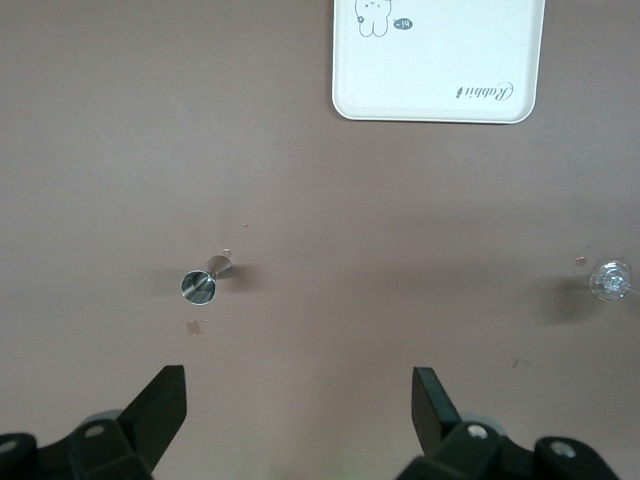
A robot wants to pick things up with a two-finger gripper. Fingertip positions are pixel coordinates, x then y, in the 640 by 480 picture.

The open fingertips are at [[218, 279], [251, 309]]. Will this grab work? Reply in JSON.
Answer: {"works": false, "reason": "finger_hits_object"}

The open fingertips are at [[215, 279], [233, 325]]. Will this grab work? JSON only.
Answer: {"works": false, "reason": "finger_hits_object"}

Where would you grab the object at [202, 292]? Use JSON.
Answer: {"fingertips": [[187, 266], [220, 300]]}

